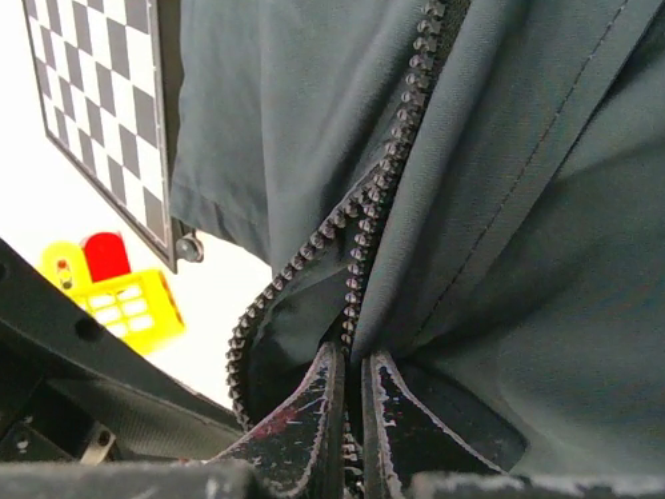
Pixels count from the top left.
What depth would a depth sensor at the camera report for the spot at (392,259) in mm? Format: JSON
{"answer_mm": 147}
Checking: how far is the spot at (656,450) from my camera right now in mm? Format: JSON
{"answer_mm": 152}
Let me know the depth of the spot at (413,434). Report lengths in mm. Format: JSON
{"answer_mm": 85}
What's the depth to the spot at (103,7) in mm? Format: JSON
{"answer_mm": 402}
